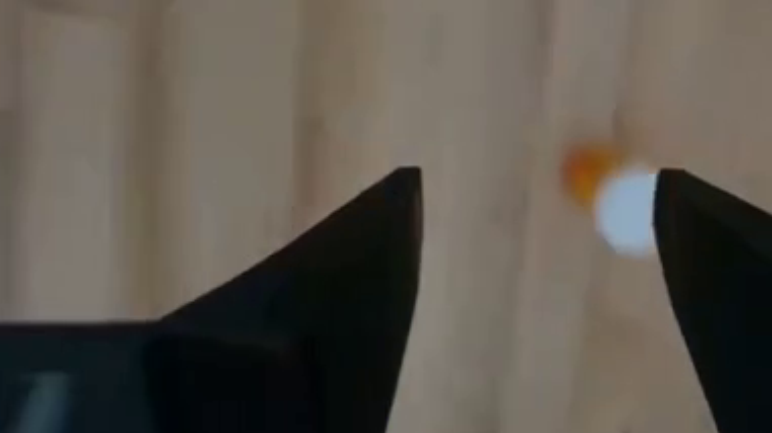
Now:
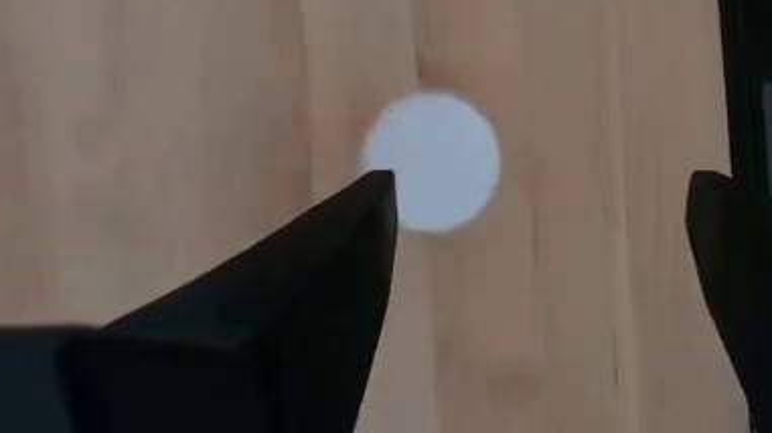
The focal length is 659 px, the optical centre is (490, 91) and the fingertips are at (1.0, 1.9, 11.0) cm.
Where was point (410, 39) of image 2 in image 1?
[615, 98]
